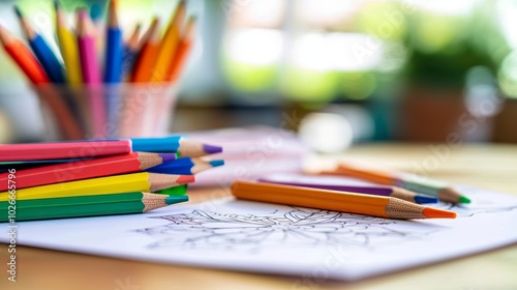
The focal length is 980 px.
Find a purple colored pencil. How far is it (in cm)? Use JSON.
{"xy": [360, 191], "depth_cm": 62.6}
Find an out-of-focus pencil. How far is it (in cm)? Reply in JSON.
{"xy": [91, 71], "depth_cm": 76.0}
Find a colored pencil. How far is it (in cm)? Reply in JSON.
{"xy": [337, 200], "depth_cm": 60.3}
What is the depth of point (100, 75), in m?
0.772
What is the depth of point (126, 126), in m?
0.771
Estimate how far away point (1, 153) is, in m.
0.584
